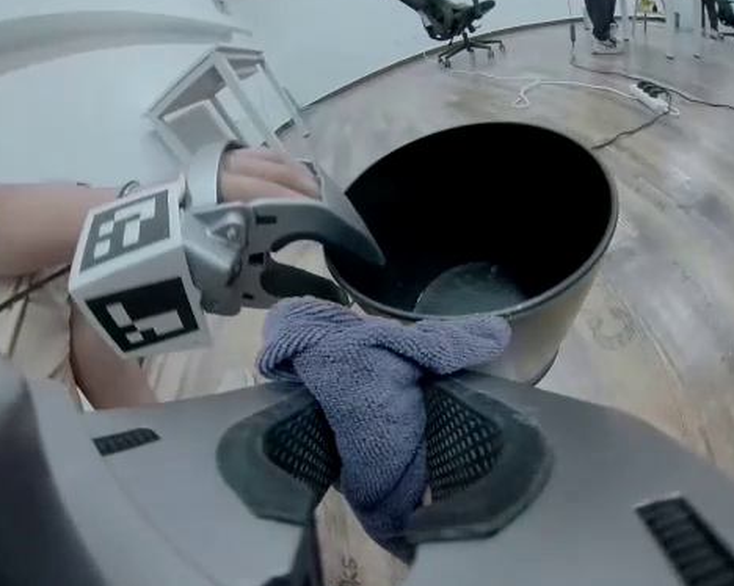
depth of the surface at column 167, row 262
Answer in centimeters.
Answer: 10.2cm.
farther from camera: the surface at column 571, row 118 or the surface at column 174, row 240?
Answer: The surface at column 571, row 118.
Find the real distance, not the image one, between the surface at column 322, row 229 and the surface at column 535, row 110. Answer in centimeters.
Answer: 93.8cm.
